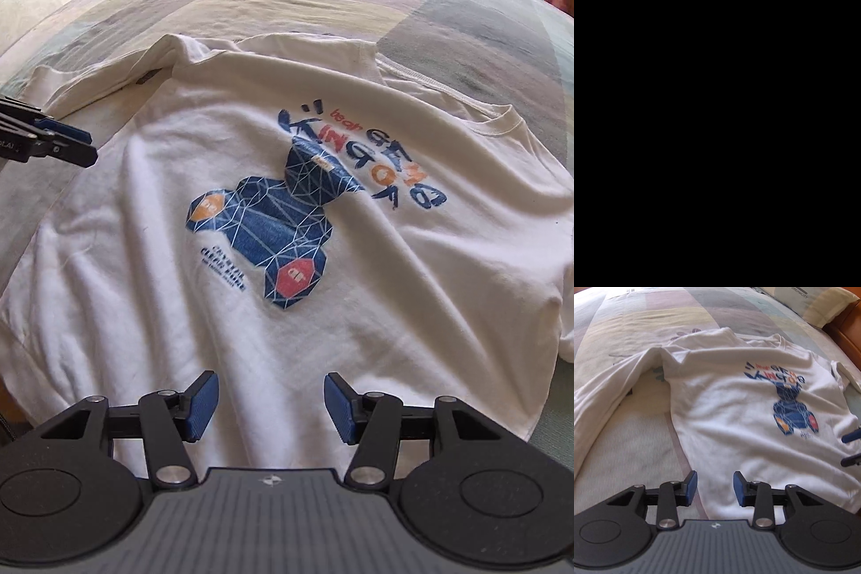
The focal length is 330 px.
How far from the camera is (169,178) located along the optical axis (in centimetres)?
24.4

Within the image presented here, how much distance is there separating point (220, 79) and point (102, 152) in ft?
0.449

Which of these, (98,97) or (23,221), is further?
(98,97)

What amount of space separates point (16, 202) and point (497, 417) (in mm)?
472

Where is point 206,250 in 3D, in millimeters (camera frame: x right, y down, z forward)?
(-52, -24, 209)

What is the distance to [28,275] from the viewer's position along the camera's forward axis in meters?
0.228

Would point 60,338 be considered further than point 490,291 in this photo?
Yes

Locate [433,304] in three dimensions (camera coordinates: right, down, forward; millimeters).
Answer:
(89, 10, 186)

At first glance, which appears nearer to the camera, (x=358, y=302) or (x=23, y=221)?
(x=358, y=302)

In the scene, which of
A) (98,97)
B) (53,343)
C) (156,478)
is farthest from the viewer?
(98,97)

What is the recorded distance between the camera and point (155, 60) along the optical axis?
282mm

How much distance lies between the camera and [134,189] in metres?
0.244

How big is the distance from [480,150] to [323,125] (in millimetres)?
133

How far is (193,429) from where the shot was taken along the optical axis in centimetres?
8.9

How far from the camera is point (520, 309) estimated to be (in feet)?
0.541

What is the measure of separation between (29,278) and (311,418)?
0.863ft

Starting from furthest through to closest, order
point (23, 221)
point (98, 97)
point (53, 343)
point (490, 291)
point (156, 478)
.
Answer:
point (98, 97) > point (23, 221) > point (53, 343) > point (490, 291) > point (156, 478)

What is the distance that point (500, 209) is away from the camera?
21.0 centimetres

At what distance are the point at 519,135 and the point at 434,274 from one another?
0.192 m

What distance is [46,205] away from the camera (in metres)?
0.254

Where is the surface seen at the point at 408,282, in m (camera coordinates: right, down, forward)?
(0.075, -0.003, 0.192)

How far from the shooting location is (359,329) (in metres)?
0.188

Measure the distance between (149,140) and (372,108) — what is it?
0.202 meters
